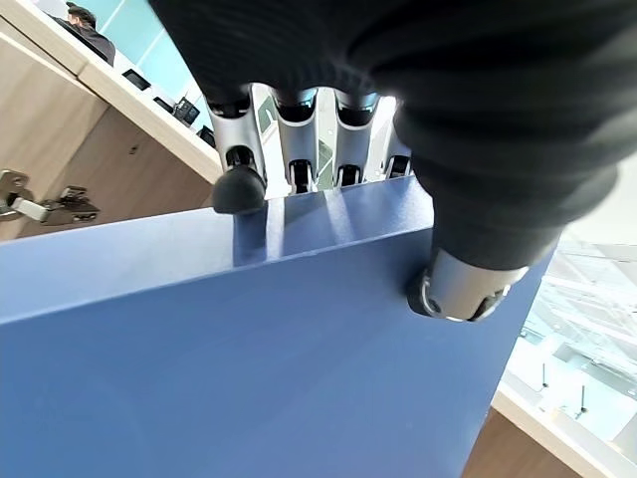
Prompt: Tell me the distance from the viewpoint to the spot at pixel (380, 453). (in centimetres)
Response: 16cm

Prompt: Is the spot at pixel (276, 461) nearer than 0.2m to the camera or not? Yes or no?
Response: yes

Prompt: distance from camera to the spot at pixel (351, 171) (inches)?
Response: 6in

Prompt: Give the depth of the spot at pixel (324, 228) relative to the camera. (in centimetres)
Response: 10cm

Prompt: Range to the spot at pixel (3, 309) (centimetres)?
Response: 7cm

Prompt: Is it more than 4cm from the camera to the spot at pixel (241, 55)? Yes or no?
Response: yes

